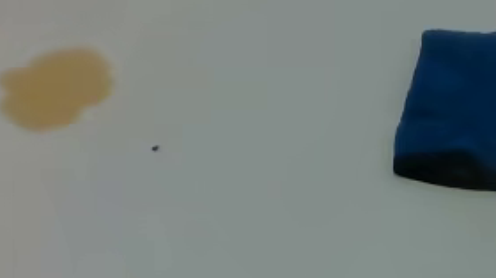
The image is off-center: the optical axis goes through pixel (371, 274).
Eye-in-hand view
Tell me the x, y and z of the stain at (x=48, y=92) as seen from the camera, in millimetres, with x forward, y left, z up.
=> (620, 184, 104)
